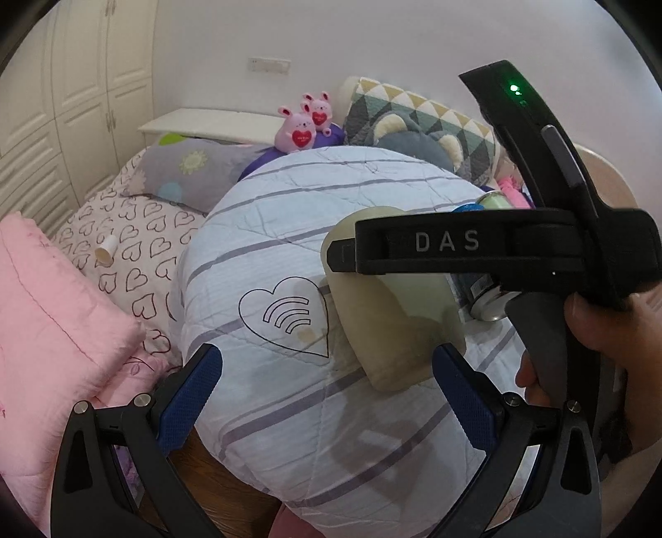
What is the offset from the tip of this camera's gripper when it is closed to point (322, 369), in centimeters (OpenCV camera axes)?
(-0.2, 2.6, 2.1)

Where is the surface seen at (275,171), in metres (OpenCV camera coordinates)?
(-0.063, -0.128, 0.302)

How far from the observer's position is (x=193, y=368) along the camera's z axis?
8.4cm

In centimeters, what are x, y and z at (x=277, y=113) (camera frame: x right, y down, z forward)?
(-25.8, -84.2, 115.2)

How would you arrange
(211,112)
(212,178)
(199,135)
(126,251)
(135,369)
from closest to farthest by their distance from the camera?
(135,369) < (126,251) < (212,178) < (199,135) < (211,112)

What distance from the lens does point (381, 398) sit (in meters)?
0.144

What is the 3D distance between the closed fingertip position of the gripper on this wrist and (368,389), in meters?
0.051

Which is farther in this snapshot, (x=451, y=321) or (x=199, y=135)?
(x=199, y=135)

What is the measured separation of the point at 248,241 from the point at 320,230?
0.223 ft

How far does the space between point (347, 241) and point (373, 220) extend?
0.051 meters

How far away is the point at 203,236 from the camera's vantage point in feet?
0.696

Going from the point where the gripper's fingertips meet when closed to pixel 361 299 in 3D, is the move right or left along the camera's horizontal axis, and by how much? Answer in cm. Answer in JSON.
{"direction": "right", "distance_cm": 1.9}

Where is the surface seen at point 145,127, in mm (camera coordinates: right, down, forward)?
(-989, -792, 967)

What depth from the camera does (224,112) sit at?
1.148 metres

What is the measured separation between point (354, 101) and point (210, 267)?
3.206 feet

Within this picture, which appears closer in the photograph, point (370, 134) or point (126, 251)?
point (126, 251)

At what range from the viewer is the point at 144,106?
111.7cm

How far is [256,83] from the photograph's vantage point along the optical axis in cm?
104.1

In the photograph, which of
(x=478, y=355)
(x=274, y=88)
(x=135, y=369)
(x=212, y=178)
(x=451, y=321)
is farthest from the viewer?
(x=274, y=88)

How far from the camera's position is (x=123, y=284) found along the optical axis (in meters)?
0.583

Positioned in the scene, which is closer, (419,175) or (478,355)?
(478,355)

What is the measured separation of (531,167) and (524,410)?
8.2cm

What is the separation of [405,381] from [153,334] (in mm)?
616

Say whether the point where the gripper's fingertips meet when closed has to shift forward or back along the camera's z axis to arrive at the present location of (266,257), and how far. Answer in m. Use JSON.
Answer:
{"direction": "forward", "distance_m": 0.072}

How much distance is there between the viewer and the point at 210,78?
103.6 cm

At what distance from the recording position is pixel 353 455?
11.7cm

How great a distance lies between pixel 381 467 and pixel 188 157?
3.508 feet
